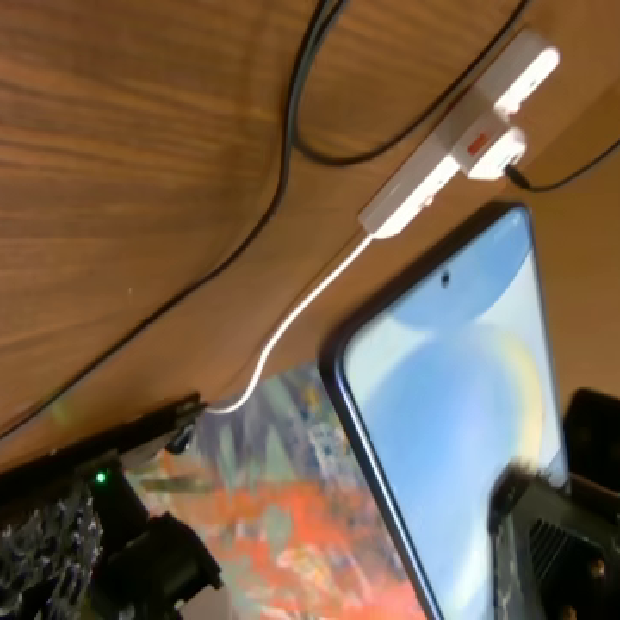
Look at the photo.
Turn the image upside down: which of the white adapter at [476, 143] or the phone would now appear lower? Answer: the white adapter
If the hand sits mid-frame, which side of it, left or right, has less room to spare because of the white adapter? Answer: right
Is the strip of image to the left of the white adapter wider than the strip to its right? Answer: yes
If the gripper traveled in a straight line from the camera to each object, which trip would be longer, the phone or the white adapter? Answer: the white adapter
